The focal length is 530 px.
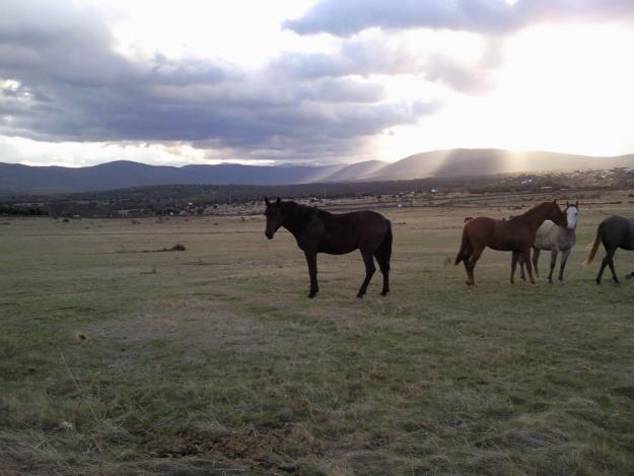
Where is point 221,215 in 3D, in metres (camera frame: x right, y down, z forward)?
(-12.48, -2.92, 68.94)

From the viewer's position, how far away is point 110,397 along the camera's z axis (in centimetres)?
625

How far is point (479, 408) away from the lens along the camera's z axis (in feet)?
18.6

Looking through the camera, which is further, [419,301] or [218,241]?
[218,241]

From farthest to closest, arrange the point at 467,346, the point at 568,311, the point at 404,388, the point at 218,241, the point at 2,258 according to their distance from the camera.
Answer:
1. the point at 218,241
2. the point at 2,258
3. the point at 568,311
4. the point at 467,346
5. the point at 404,388

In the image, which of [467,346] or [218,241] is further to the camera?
[218,241]

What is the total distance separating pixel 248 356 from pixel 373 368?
1.92 m

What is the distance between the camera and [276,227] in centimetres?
1231

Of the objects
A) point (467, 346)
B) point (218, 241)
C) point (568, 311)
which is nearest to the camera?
point (467, 346)

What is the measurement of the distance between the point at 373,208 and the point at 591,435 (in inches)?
2383

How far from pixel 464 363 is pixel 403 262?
45.9 feet

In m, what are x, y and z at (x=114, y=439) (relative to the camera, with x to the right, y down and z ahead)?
(-1.98, 1.97, 5.15)

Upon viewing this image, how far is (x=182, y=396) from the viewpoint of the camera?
620 cm

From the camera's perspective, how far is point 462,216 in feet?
164

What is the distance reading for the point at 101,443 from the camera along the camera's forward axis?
4.62 meters

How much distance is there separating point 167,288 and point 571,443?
11.6 meters

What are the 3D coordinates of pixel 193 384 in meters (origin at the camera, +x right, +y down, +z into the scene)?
(-1.52, 1.80, 6.48)

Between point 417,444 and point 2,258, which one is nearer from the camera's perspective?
point 417,444

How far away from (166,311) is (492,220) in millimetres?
8602

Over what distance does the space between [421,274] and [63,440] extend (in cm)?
1281

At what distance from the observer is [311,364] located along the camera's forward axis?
286 inches

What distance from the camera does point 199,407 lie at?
5.89 metres

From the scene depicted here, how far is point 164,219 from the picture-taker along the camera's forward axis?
62906 mm
